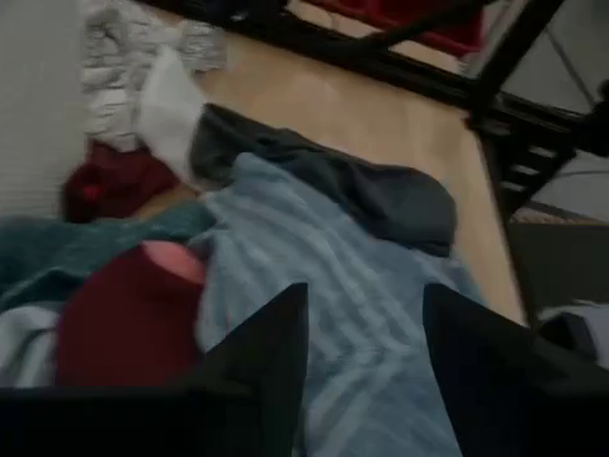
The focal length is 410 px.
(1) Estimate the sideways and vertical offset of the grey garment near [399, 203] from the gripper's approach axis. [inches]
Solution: right by 2.1, then down by 2.2
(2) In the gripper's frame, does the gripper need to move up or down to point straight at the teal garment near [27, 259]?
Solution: down
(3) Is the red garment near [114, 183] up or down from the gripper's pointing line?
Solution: down
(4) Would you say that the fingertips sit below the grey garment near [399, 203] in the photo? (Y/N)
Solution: Y
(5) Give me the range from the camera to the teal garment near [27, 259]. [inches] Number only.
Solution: 9.1
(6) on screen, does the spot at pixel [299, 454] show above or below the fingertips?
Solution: below
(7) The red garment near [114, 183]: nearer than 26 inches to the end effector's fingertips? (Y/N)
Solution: Y
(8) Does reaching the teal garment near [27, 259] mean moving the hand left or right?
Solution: left
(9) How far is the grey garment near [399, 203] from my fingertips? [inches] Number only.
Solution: 11.7
